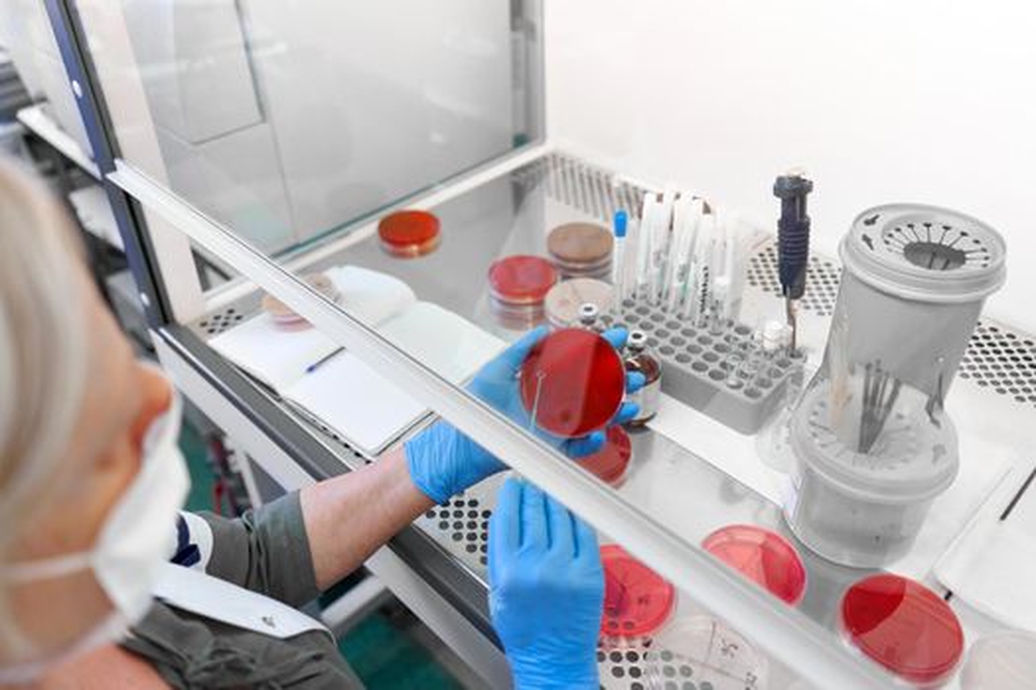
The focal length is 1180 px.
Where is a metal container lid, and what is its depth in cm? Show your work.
Location: (924, 253)
Endpoints: (843, 241), (1005, 267)
Apparent span = sqrt((1005 - 843)**2 + (267 - 241)**2) = 164 px
True span ~ 13.2 cm
Depth = focal length * true span / apparent span = 1180 * 13.2 / 164 = 95.0 cm
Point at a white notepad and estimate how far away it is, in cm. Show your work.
Location: (344, 373)
Endpoints: (225, 357), (502, 345)
Apparent span = sqrt((502 - 225)**2 + (357 - 345)**2) = 277 px
True span ~ 28.5 cm
Depth = focal length * true span / apparent span = 1180 * 28.5 / 277 = 121.4 cm
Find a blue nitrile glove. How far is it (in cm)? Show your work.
Location: (500, 391)
Endpoints: (411, 474), (624, 344)
Apparent span = sqrt((624 - 411)**2 + (474 - 344)**2) = 250 px
True span ~ 22.0 cm
Depth = focal length * true span / apparent span = 1180 * 22.0 / 250 = 103.8 cm
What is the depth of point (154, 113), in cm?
123.2
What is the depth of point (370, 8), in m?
1.384
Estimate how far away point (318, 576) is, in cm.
107.6
